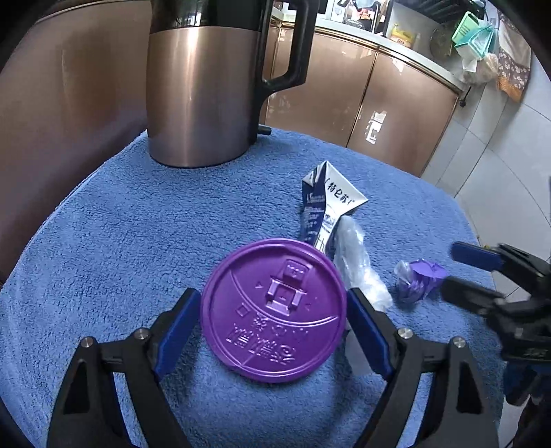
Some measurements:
farther one between the spot at (267, 169) and the spot at (174, 272): the spot at (267, 169)
farther one between the spot at (406, 133) and the spot at (178, 169): the spot at (406, 133)
the spot at (267, 169)–the spot at (211, 261) distance: 0.135 m
the spot at (282, 166) rearward offset from the spot at (211, 261): 0.098 m
camera depth of the spot at (116, 177): 0.196 m
the spot at (116, 177) → the spot at (282, 166) length: 0.205 m
